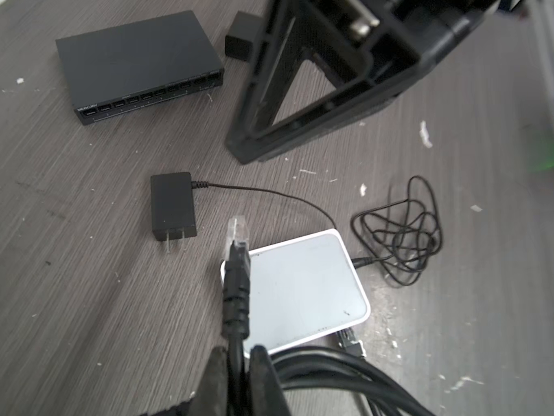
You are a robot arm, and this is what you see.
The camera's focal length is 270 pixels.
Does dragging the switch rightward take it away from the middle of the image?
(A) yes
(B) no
B
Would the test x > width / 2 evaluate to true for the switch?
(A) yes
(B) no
B
